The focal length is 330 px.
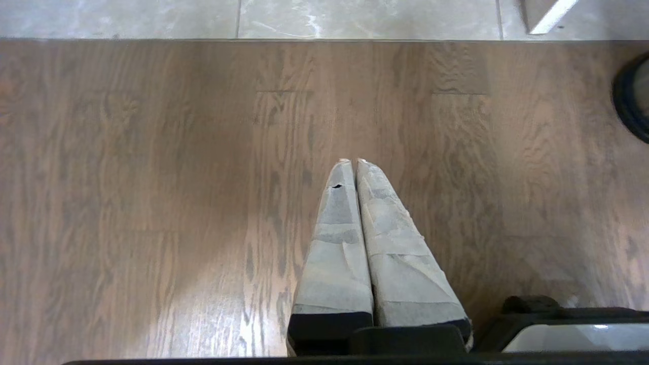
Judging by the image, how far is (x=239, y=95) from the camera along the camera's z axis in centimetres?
73.4

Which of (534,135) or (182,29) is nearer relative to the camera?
(534,135)

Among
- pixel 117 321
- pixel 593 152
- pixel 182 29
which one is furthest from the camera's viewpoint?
pixel 182 29

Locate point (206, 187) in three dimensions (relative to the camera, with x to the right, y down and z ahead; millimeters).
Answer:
(-249, -3, 690)

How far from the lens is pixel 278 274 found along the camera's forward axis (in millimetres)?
651

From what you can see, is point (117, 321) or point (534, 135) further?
point (534, 135)

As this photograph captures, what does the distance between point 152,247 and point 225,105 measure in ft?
1.101

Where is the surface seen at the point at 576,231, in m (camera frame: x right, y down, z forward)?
(0.510, 0.087, 0.661)

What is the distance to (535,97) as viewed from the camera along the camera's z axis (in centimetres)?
72.3

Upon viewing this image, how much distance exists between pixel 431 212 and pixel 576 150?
345mm

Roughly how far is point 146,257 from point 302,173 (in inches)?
14.10

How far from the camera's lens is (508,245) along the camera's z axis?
2.162 feet

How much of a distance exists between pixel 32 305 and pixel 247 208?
461 mm

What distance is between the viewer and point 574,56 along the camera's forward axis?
742 mm

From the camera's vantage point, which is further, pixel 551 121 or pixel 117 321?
pixel 551 121

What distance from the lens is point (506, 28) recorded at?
0.760 meters

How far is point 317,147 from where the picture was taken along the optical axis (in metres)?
0.708

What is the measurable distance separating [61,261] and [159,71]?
45.2cm

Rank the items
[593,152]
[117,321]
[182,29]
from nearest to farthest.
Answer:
[117,321] → [593,152] → [182,29]

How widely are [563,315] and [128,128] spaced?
0.844m

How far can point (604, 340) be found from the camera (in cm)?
38.4

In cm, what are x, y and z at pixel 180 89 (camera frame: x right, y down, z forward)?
(-32.4, -22.3, 73.8)

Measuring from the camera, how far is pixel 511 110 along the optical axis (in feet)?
2.355
